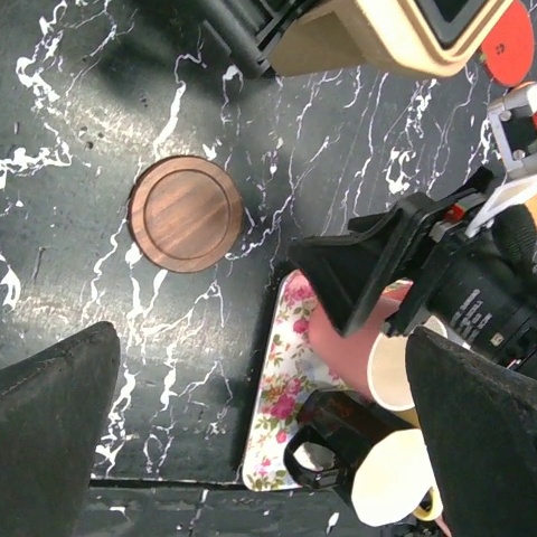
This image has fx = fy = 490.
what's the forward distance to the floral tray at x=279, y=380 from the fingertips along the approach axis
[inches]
To be level with the floral tray at x=279, y=380, the gripper must still advance 5.0in.

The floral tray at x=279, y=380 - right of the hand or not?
Yes.

